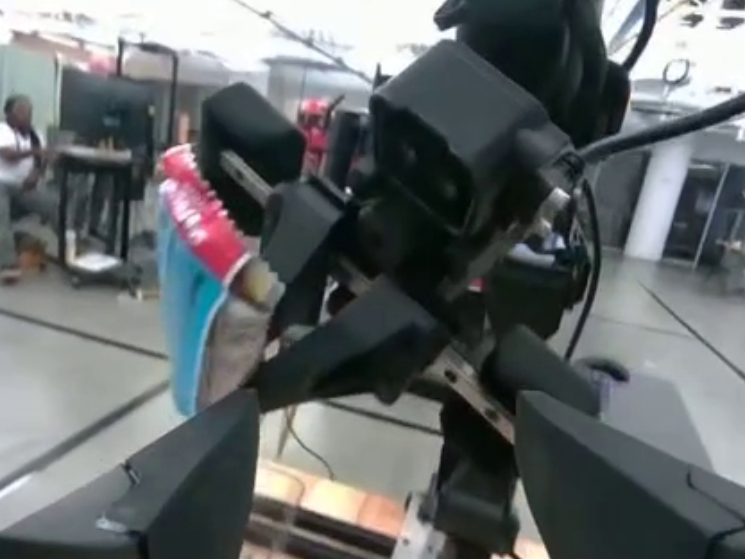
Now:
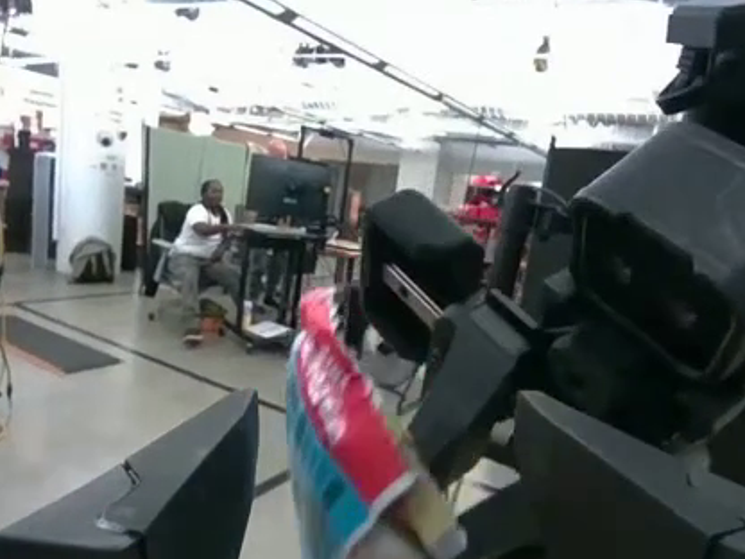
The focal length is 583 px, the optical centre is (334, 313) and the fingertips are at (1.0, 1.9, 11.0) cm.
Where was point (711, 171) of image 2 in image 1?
[464, 78]
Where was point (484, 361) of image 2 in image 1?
[307, 227]
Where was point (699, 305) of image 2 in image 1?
[456, 179]
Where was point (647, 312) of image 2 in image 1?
[424, 187]
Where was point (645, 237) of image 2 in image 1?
[418, 125]
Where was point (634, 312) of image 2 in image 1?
[416, 187]
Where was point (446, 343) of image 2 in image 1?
[277, 214]
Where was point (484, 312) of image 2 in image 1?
[307, 189]
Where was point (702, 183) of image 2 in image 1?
[458, 87]
